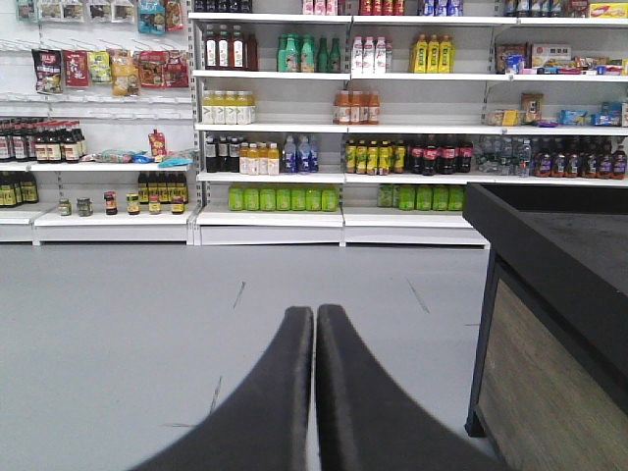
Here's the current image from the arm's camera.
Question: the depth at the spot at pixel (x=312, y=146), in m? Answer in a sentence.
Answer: From the viewpoint of this photo, the spot at pixel (x=312, y=146) is 2.894 m away.

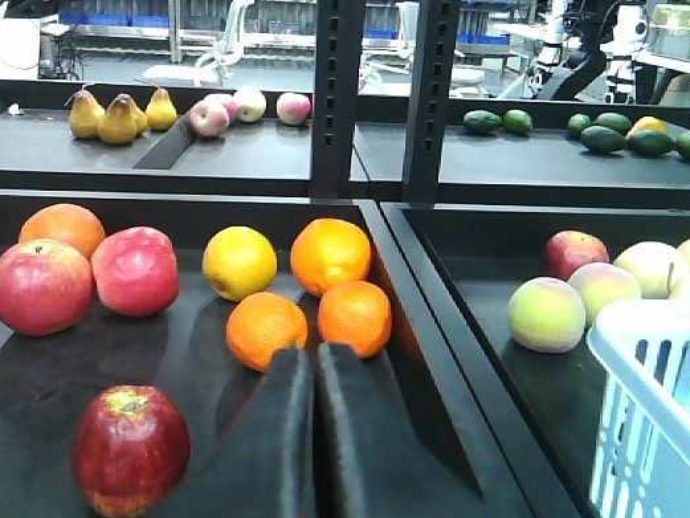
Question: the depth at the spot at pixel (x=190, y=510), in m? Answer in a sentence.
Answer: From the viewpoint of this photo, the spot at pixel (x=190, y=510) is 0.067 m away.

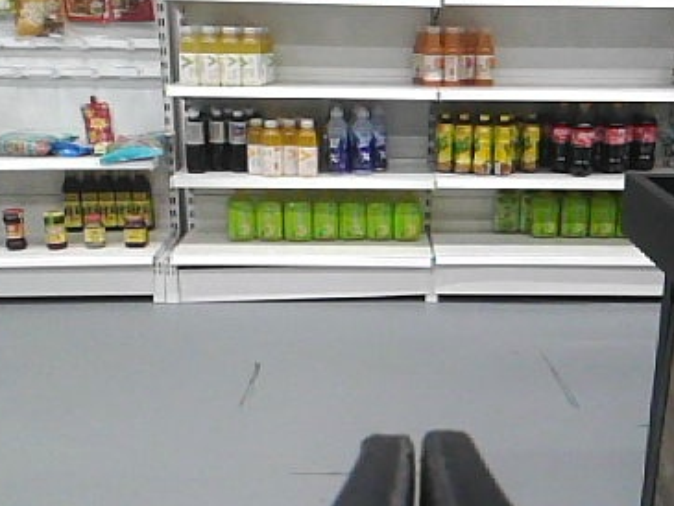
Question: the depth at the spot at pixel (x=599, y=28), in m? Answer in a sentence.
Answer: From the viewpoint of this photo, the spot at pixel (x=599, y=28) is 3.141 m away.

